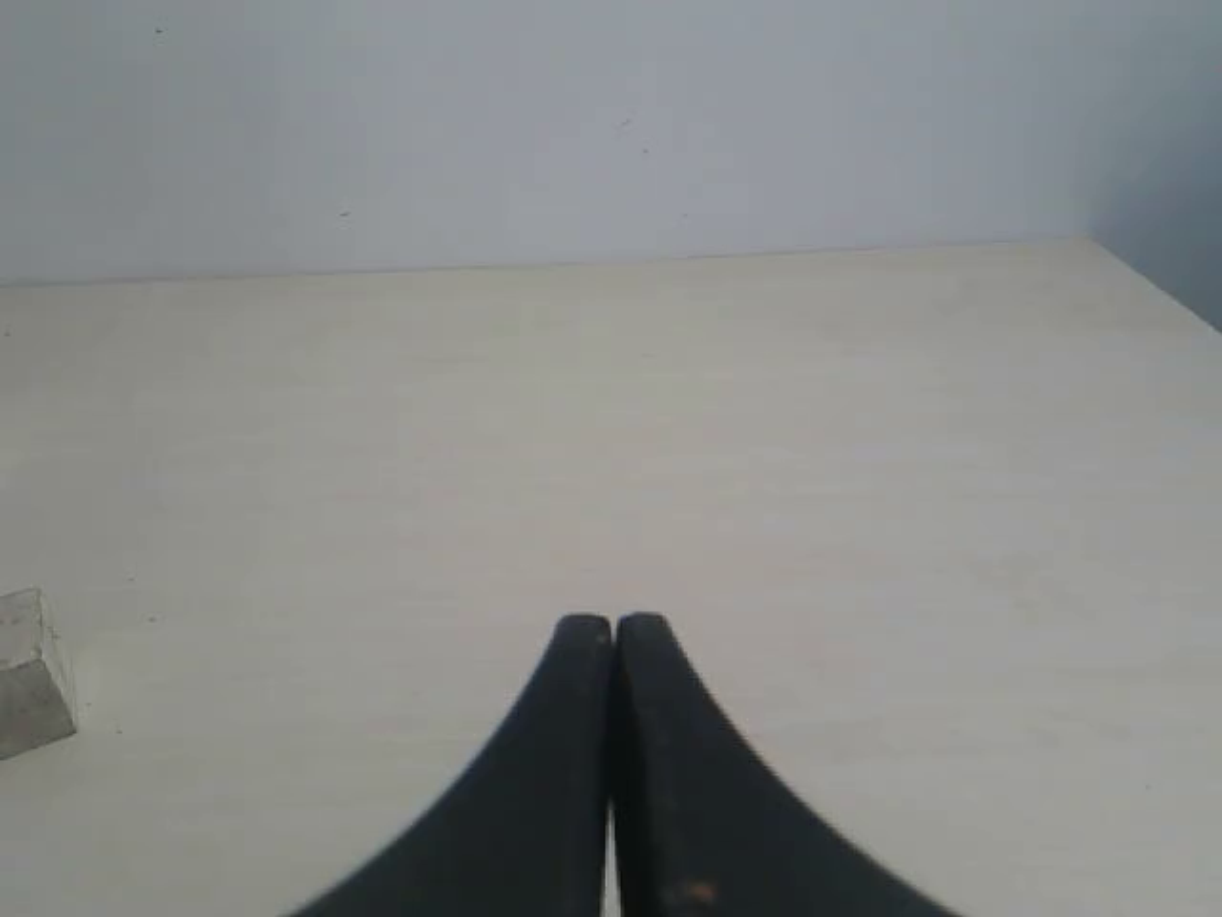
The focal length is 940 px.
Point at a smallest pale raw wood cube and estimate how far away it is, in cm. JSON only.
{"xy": [35, 679], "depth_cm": 32.0}
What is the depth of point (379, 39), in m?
0.593
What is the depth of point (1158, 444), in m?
0.480
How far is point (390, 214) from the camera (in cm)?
65.9
